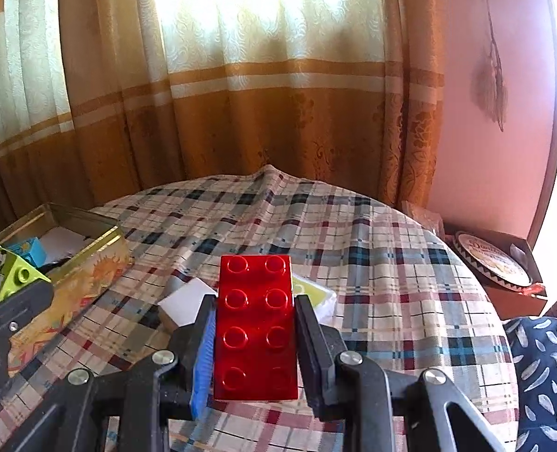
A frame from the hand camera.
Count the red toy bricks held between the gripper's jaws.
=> One
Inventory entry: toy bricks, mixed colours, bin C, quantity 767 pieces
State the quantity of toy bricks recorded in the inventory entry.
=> The recorded quantity is 767 pieces.
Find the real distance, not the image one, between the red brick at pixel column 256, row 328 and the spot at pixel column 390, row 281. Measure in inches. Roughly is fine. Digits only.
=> 7
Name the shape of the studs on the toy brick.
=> Round
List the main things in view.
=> Red toy brick, black gripper, plaid tablecloth, curtains, open box, white blocks, patterned navy fabric
